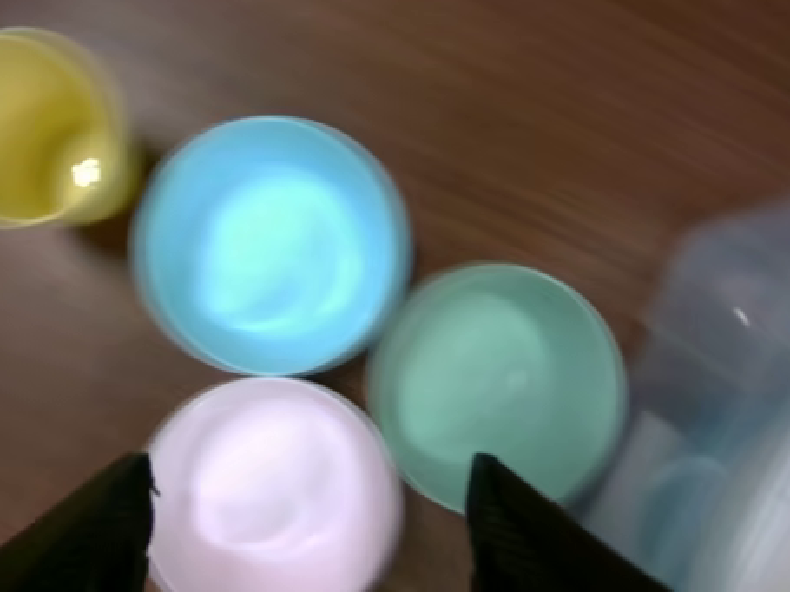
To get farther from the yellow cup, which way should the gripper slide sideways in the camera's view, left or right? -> right
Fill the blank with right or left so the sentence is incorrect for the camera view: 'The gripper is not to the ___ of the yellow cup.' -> right
